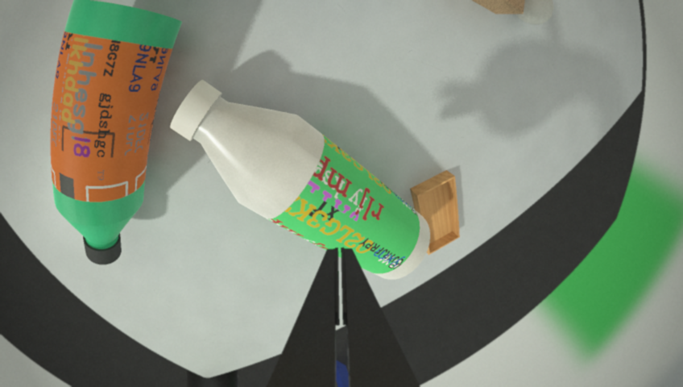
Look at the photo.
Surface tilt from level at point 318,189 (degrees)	18
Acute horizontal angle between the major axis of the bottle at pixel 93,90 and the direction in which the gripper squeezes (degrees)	64
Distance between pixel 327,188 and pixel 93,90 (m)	0.122
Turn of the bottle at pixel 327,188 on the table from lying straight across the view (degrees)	43
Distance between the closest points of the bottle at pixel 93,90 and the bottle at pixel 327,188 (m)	0.013
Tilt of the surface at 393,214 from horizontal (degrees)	44
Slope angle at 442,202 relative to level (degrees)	0
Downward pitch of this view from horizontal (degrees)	57
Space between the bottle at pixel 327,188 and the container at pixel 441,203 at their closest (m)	0.009
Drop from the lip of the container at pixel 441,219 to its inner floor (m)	0.011
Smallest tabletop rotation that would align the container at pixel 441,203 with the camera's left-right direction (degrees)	70
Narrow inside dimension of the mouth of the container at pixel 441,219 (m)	0.035
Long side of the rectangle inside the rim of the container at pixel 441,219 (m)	0.074
